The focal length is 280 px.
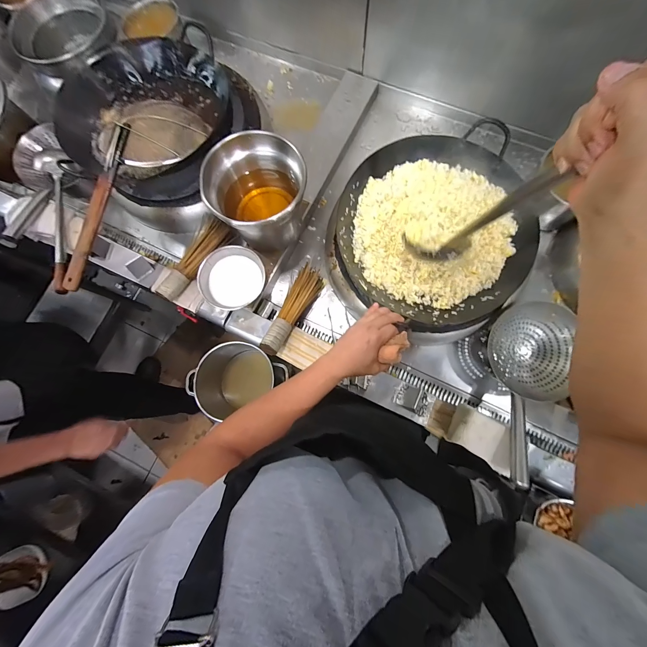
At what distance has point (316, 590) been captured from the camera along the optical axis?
0.161 metres

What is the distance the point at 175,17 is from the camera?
2.946 ft

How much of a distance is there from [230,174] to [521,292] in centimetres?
78.7

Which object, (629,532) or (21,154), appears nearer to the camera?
(629,532)

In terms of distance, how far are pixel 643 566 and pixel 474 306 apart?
48.0 centimetres

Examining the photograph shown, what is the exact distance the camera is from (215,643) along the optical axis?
145 mm

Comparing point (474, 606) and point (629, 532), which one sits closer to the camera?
point (474, 606)

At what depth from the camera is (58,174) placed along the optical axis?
2.735ft

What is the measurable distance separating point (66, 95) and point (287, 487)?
3.507 feet

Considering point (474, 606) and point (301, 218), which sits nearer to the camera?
point (474, 606)

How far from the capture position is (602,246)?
0.234m

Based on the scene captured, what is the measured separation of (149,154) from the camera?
2.302 feet

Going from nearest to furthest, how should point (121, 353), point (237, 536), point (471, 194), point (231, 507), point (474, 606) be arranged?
point (474, 606), point (237, 536), point (231, 507), point (471, 194), point (121, 353)

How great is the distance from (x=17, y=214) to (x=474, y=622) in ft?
3.993

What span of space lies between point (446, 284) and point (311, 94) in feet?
2.643

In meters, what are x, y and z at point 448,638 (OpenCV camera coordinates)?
(0.063, 0.158, 0.138)

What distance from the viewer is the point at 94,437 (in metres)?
0.680

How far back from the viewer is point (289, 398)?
0.462 meters

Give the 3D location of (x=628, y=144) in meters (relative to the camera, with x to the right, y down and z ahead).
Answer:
(0.197, -0.116, 0.178)

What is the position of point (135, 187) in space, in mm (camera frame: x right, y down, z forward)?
(-528, -381, 773)

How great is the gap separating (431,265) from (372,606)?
653 millimetres

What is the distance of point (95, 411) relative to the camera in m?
0.981

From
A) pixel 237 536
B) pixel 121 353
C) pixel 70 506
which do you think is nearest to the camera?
pixel 237 536
